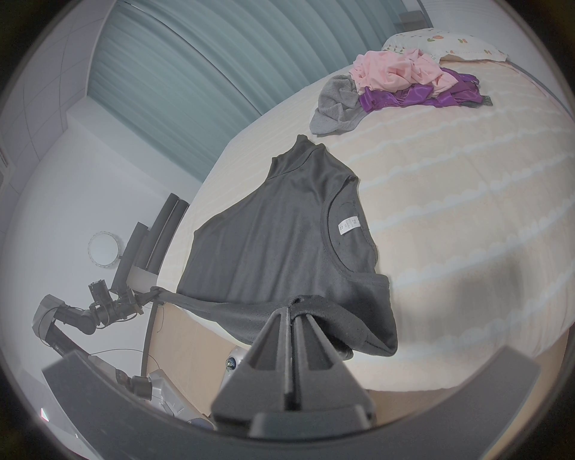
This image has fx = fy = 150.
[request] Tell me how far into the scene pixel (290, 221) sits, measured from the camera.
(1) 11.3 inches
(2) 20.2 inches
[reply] 1
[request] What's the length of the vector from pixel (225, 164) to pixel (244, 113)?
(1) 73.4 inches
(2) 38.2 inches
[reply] 2
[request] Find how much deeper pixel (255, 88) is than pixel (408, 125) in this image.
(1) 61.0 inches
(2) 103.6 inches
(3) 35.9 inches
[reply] 3
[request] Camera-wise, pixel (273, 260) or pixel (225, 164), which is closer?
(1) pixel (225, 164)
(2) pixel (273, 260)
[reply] 2
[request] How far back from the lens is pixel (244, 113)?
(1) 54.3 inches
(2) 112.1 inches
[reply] 1
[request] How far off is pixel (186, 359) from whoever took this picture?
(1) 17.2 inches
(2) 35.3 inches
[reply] 2
